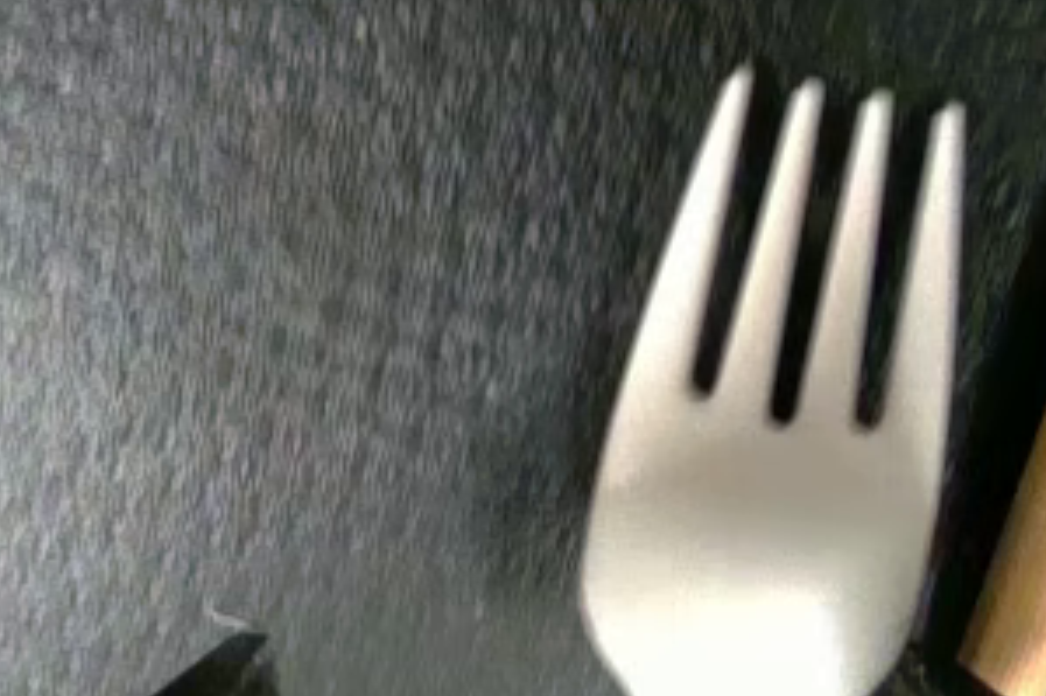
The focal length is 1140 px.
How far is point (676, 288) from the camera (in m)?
0.094
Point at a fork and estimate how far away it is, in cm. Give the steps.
Position in the image: (764, 515)
Endpoints: (599, 478), (927, 533)
Size in pixels = √((927 - 599)² + (533 - 478)²) = 333 px
Physical size ≈ 2.9 cm
Distance = focal length × physical size / size in pixels = 1140 × 2.9 / 333 = 9.9 cm
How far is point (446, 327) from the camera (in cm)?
10.1
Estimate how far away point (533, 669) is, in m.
0.112
